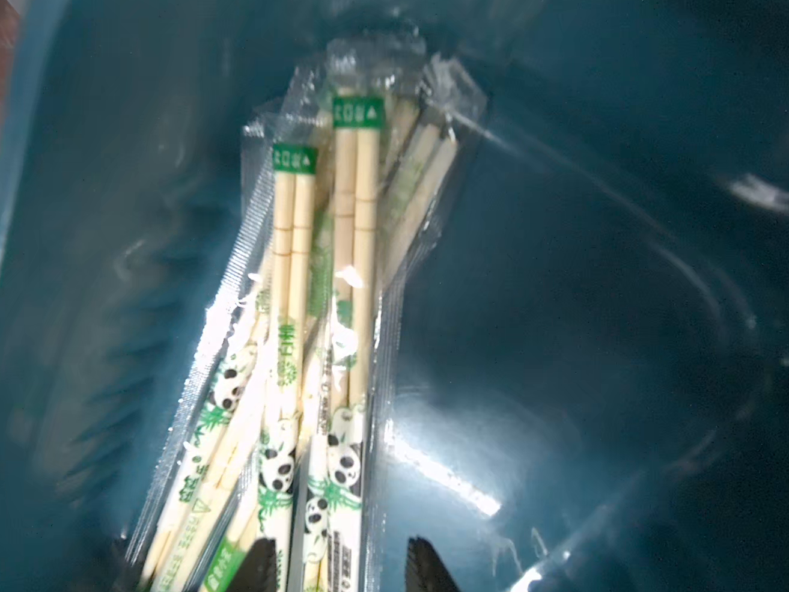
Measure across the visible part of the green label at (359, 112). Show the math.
Real size ≈ 1.2 cm
Endpoints: (332, 112), (383, 112)
Apparent size = 383 − 332 = 51 px
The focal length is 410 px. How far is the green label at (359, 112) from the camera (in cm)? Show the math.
Distance = focal length × real size / apparent size = 410 × 1.2 / 51 = 9.6 cm
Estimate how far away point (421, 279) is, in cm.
11.2
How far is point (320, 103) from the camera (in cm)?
9.8
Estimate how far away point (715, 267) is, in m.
0.090
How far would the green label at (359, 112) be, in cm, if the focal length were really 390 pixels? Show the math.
Distance = focal length × real size / apparent size = 390 × 1.2 / 51 = 9.2 cm
